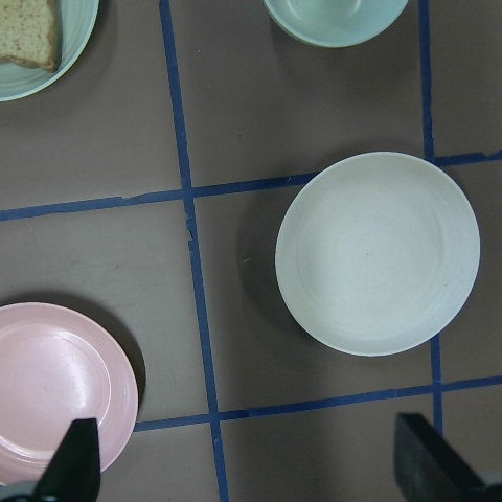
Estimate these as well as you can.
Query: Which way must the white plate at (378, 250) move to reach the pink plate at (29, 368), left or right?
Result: left
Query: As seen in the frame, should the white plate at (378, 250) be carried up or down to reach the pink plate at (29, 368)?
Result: down
